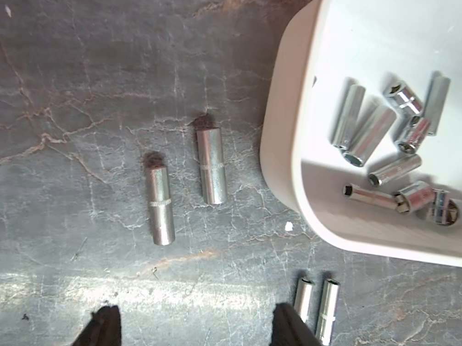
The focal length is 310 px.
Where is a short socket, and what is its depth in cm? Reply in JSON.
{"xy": [414, 134], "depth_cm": 25.5}
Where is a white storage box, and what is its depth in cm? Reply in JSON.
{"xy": [398, 18], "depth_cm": 22.8}
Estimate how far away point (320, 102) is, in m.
0.239
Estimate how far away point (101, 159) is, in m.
0.200
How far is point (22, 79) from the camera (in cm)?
18.6
